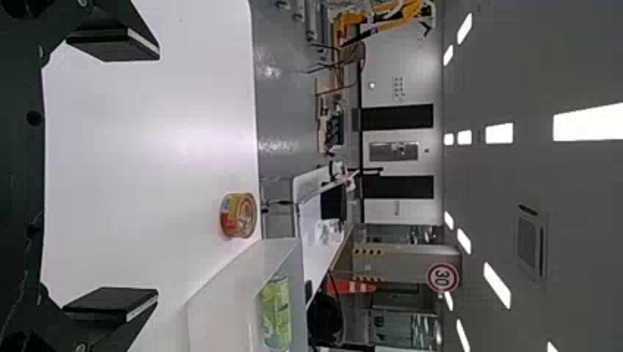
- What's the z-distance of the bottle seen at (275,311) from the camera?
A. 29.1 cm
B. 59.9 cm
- B. 59.9 cm
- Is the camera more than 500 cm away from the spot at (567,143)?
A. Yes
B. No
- B. No
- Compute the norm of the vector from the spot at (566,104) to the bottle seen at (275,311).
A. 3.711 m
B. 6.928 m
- A. 3.711 m
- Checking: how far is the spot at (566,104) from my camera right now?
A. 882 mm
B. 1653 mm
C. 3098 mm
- C. 3098 mm
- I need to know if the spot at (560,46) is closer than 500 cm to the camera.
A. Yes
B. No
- A. Yes
